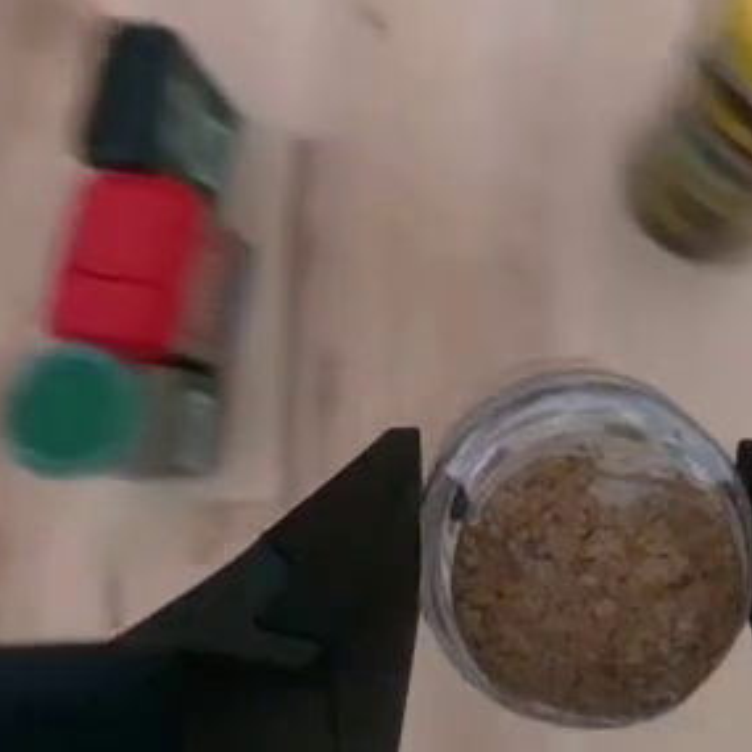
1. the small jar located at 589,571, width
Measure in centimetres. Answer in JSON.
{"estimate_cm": 3.3}
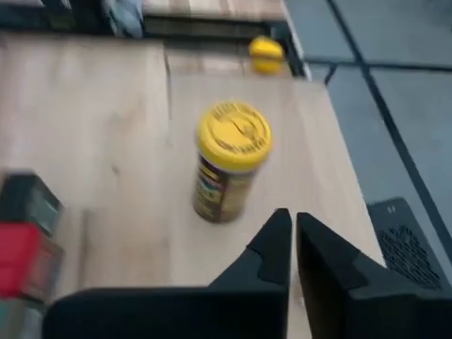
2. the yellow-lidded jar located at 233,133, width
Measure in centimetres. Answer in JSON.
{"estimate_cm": 4.0}
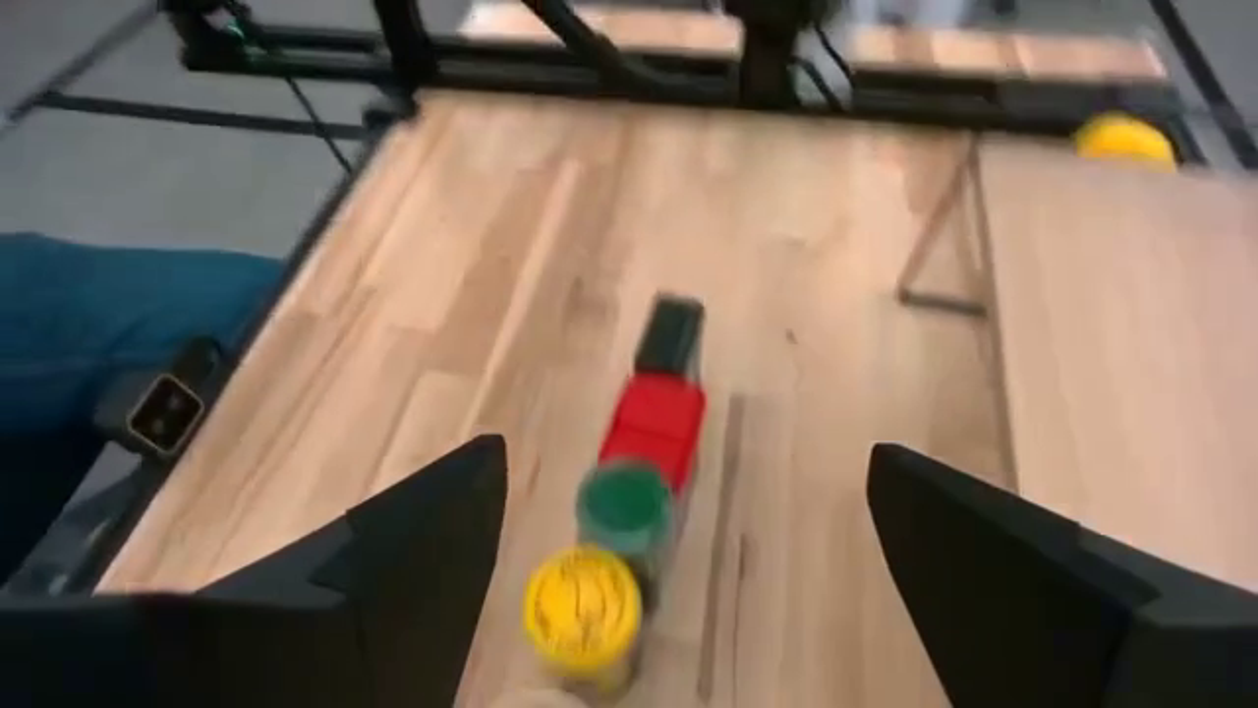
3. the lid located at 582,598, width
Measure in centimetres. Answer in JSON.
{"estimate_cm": 4.7}
